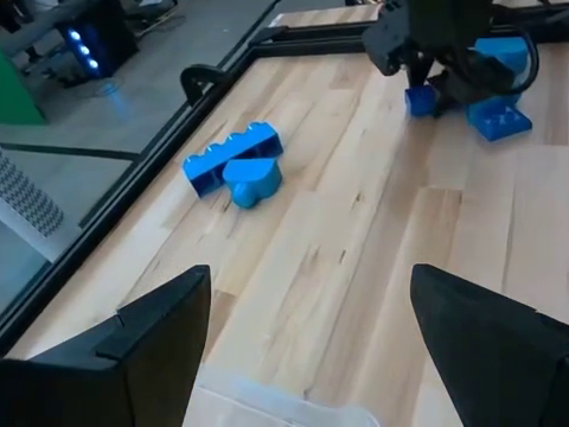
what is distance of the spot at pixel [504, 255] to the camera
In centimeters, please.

33.4 centimeters.

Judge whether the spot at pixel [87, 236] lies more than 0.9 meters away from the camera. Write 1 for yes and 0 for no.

0

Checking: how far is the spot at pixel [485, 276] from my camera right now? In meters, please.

0.326 meters.

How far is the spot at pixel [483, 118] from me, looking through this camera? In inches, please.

17.0 inches.

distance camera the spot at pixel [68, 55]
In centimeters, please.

327.0 centimeters.

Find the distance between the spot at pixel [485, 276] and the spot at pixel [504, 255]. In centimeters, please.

2.8 centimeters.

